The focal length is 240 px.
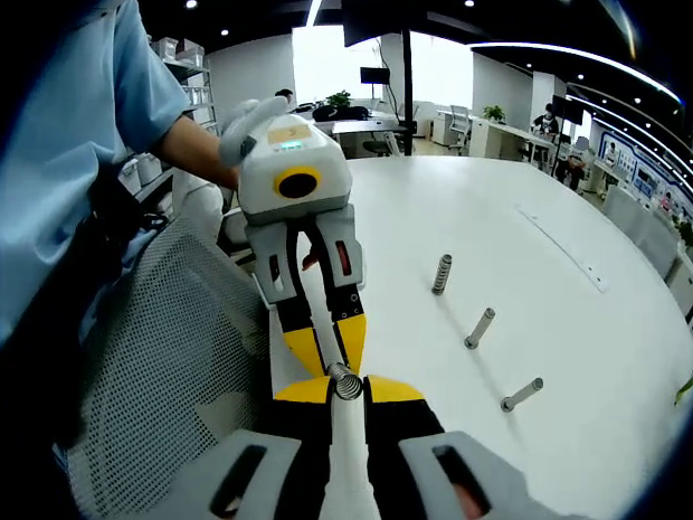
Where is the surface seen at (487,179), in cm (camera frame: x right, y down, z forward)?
(44.4, -25.8, 61.7)

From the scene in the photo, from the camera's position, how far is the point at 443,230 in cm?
39.7

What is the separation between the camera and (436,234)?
1.285 ft

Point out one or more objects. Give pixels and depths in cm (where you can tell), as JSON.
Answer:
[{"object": "spring", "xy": [442, 275], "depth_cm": 26.7}, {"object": "mesh chair", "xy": [180, 348]}]

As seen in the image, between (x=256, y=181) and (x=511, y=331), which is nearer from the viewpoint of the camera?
(x=256, y=181)

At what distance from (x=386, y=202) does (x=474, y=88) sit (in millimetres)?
5073

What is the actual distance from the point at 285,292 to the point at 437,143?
4.894 metres

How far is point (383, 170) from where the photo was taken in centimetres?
65.5

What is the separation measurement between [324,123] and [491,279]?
1.974 metres

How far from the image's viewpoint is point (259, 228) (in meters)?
0.165

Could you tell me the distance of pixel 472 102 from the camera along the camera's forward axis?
350.9cm

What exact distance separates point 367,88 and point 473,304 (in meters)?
4.500

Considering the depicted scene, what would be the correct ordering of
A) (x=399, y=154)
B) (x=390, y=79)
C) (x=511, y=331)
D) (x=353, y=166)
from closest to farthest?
1. (x=511, y=331)
2. (x=353, y=166)
3. (x=399, y=154)
4. (x=390, y=79)

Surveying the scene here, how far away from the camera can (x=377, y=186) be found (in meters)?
0.559

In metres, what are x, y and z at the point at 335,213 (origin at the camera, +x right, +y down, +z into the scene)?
(-0.008, -0.035, 0.173)

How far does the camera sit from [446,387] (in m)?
0.192

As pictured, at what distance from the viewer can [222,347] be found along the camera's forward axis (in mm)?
221

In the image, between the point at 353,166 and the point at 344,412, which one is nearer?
the point at 344,412
